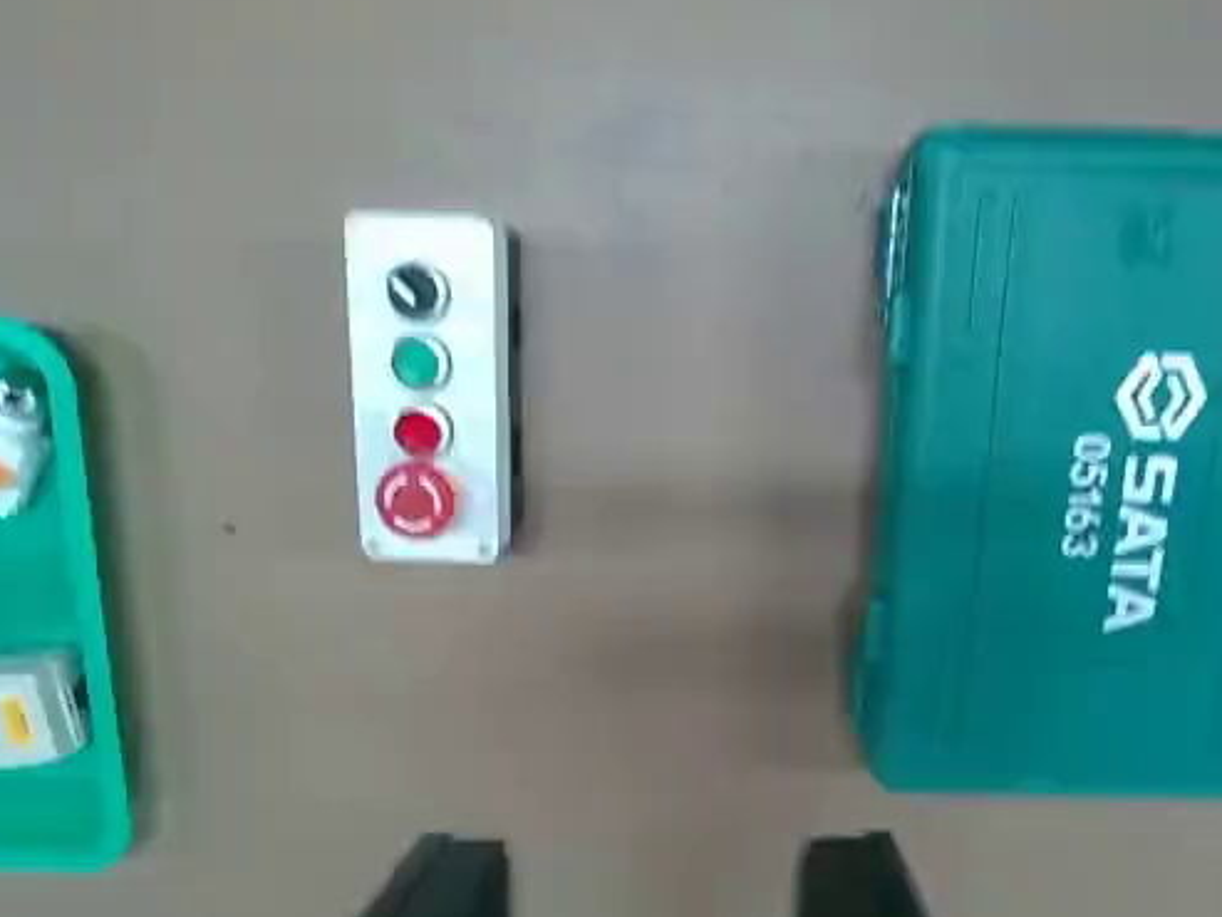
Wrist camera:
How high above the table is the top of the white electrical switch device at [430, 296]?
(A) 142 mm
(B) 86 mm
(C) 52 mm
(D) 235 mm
B
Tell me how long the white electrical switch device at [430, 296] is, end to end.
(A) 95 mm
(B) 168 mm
B
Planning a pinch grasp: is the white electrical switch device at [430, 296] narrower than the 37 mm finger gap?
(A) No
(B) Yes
A
